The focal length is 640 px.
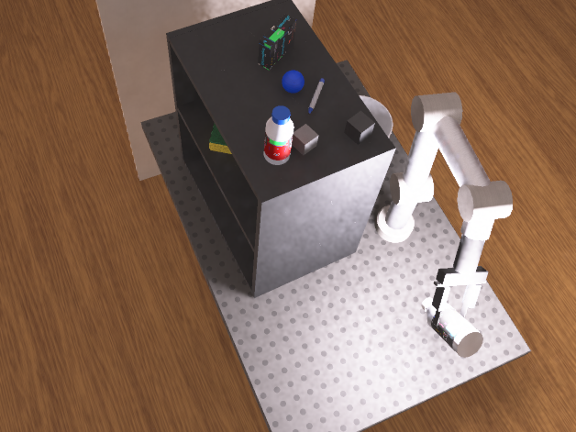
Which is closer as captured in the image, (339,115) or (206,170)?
(339,115)

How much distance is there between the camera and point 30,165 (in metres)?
2.391

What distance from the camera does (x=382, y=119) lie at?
1.722 meters

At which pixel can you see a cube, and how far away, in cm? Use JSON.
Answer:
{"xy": [304, 139], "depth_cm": 114.6}

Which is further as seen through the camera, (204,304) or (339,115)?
(204,304)

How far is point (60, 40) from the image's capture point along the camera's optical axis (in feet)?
8.833

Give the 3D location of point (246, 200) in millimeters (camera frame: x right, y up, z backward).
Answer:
(-89, 33, -1366)

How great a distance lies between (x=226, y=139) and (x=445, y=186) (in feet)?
4.897

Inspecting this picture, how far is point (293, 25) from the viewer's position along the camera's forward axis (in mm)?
1244

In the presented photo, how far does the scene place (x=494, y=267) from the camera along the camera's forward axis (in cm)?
233.2

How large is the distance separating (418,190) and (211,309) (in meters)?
0.998

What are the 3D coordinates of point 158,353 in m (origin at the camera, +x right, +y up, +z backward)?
(-0.422, -0.447, -2.088)

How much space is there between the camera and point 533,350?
2190 millimetres

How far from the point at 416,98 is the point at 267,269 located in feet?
1.552

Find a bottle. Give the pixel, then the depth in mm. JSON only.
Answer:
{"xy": [454, 329], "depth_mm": 1284}

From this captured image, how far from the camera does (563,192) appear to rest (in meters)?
2.514

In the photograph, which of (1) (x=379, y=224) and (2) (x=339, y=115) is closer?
(2) (x=339, y=115)

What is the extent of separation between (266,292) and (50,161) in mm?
1283

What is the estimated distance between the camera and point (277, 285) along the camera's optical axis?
59.52 inches
